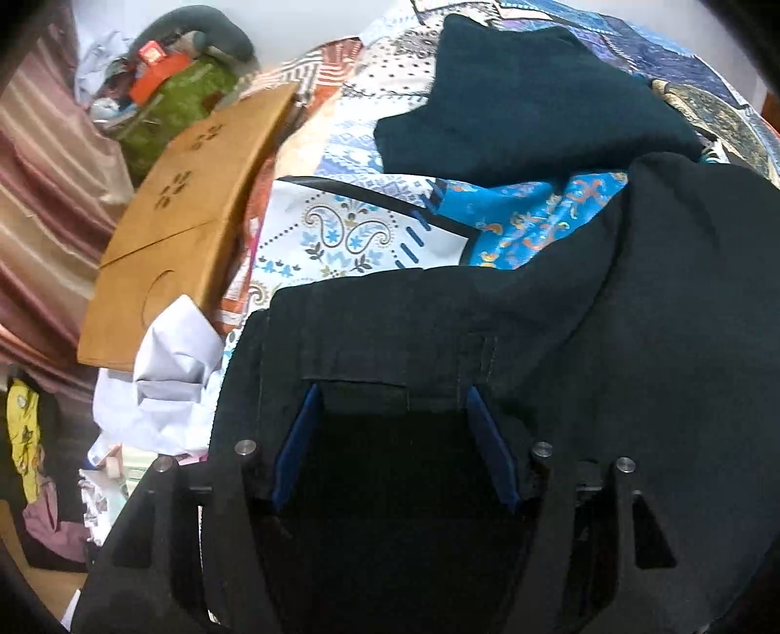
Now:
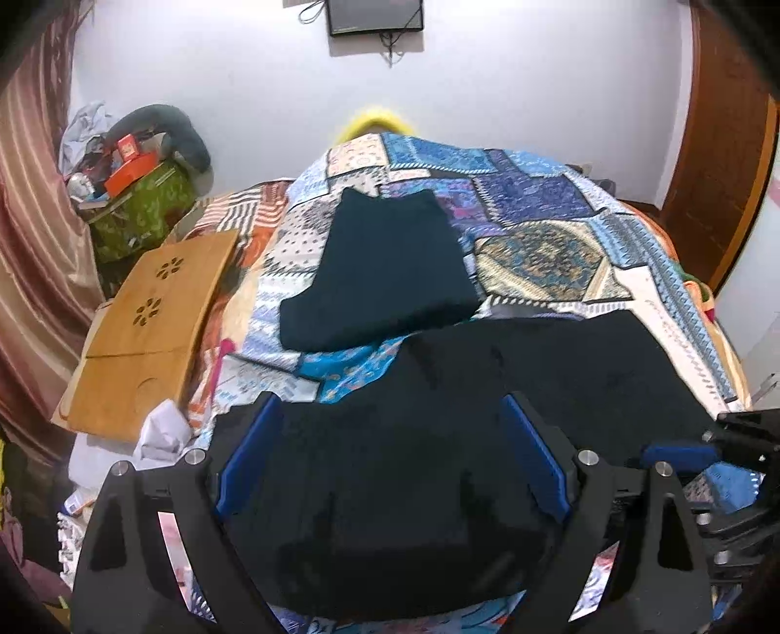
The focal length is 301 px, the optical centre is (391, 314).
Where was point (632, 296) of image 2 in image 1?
out of view
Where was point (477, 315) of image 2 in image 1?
[713, 158]
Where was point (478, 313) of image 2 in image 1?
[714, 157]
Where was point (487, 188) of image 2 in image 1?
[619, 47]
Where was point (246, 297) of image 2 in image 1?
[315, 129]
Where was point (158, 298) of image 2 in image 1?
[187, 171]
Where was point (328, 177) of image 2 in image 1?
[417, 12]
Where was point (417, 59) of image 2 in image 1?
out of view
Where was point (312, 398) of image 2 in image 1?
[457, 264]
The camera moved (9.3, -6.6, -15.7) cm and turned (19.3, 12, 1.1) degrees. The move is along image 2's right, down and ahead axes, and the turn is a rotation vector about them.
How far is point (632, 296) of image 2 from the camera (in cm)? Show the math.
Same point in image 1: out of view, so can't triangulate
Depth ≈ 33.0 cm
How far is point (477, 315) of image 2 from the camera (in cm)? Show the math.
Same point in image 1: (713, 158)
Lens distortion: too large to triangulate
Depth ≈ 31.0 cm
